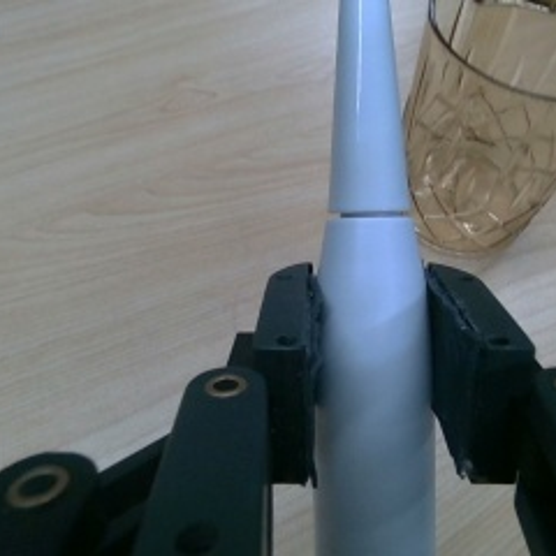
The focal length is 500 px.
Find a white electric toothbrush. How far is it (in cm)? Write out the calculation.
Pixel: (374, 496)
Opposite edges: (318, 278), (422, 278)
Size in pixels = 422 - 318 = 104 px
Real size ≈ 2.0 cm
Depth = focal length * real size / size in pixels = 500 * 2.0 / 104 = 9.6 cm
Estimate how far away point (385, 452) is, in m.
0.091
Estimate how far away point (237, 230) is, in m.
0.243
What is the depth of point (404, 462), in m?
0.092
